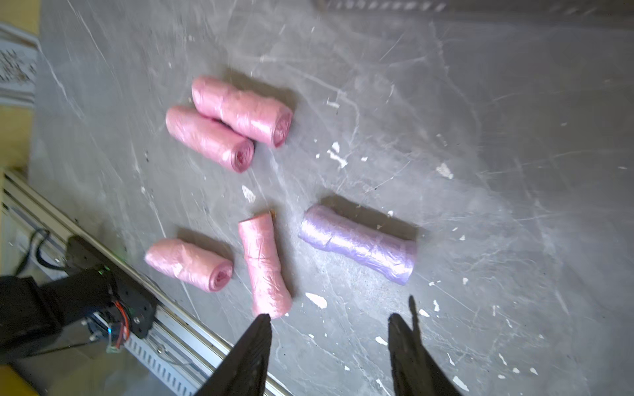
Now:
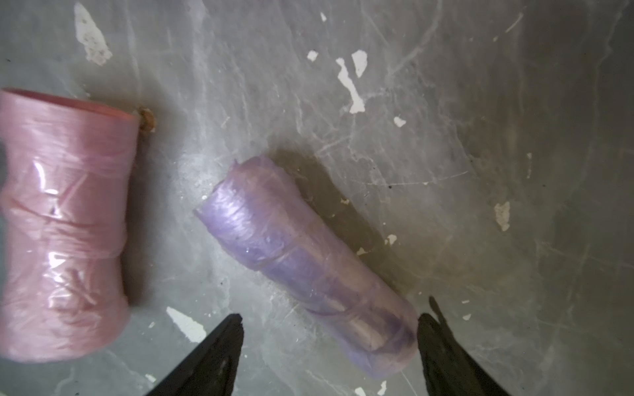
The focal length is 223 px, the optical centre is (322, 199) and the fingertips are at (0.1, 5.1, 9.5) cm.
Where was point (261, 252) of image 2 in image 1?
[324, 240]
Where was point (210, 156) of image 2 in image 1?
[297, 215]
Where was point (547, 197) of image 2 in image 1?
[465, 148]
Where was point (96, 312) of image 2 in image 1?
[280, 293]
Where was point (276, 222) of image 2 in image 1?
[325, 225]
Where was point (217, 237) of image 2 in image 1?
[308, 242]
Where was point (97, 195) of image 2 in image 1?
[268, 245]
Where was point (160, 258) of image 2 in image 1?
[295, 269]
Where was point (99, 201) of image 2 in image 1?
[269, 247]
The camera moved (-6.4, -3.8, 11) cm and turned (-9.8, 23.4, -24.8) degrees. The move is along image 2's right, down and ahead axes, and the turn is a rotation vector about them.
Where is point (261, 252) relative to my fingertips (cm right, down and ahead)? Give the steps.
Match in image 1: (324, 240)
Lens distortion: small
Corrected for the turn = (324, 240) rotated by (9.8, -23.4, 24.8) degrees = (220, 180)
Disparity in y = 180 - 252 = -72 px
Pixels from centre = 180 - 199 = -19 px
Depth = (focal length * move down - pixels from centre * move ahead) / disparity = (223 * (-3.8) - (-19) * 11) / (-72) = (-847.4 - (-209)) / (-72) = -638.4 / (-72) = 8.9 cm
Right of the camera = (x - centre x) * depth / focal length = (261 - 322) * 8.9 / 223 = -2.4 cm
Down from the camera = (y - centre y) * depth / focal length = (252 - 199) * 8.9 / 223 = 2.1 cm
From the fingertips = (right, down, depth) - fingertips = (-2.4, 2.1, 8.9) - (0.1, 5.1, 9.5) = (-2.5, -3.0, -0.6) cm
Between the fingers? no
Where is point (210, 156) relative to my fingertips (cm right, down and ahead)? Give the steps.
Match in image 1: (297, 215)
Lens distortion: small, but non-square pixels can throw off triangulation
Depth by eye ≈ 11.2 cm
Right of the camera ≈ -5.6 cm
Down from the camera ≈ -2.0 cm
From the fingertips = (right, down, depth) - fingertips = (-5.6, -2.0, 11.2) - (0.1, 5.1, 9.5) = (-5.7, -7.1, 1.7) cm
Between the fingers? no
